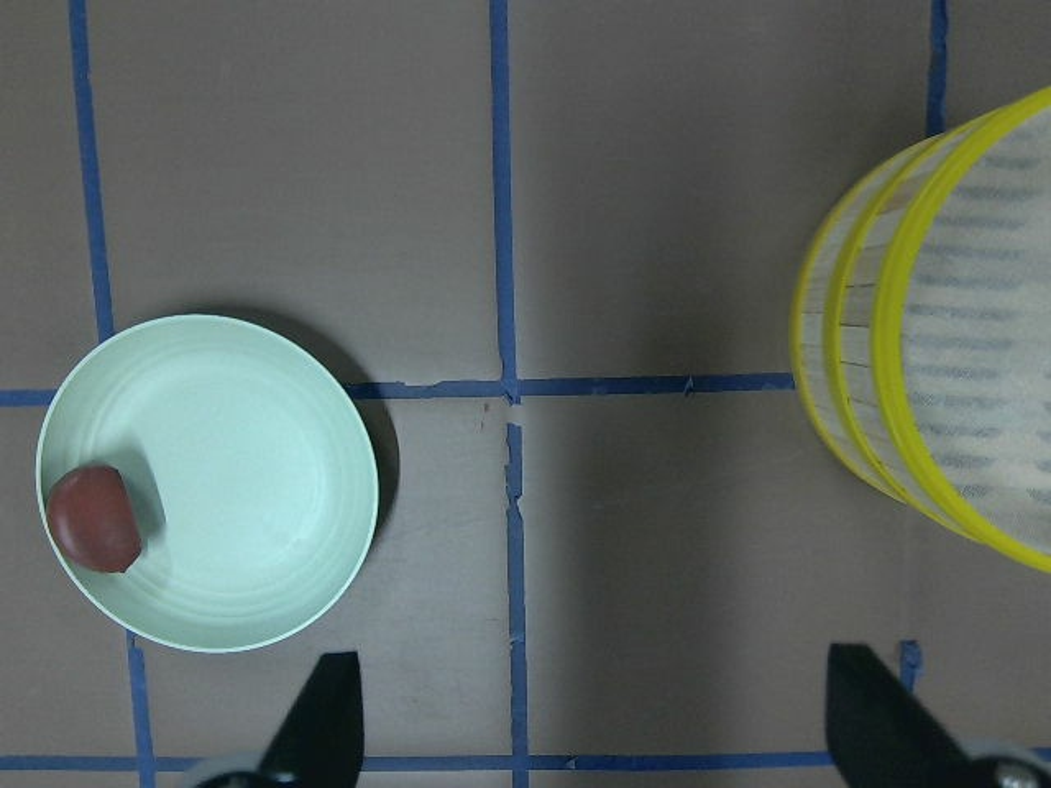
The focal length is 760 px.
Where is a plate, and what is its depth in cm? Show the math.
Position in the image: (238, 447)
Endpoints: (36, 483), (376, 483)
Size in the image = 376 - 36 = 340 px
Physical size ≈ 19.8 cm
Distance = focal length · physical size / size in the image = 760 · 19.8 / 340 = 44.3 cm
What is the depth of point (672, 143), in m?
0.438
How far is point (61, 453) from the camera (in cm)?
44.8
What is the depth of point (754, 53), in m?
0.431
